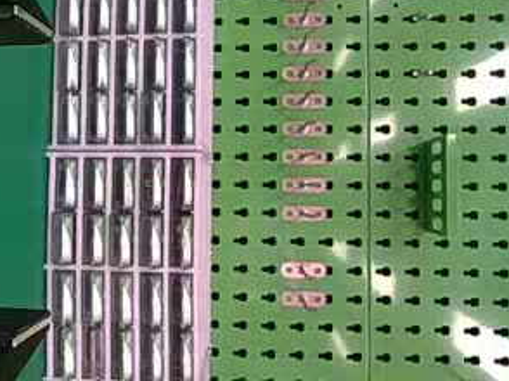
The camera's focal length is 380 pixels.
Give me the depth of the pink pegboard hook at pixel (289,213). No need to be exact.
Approx. 66 cm

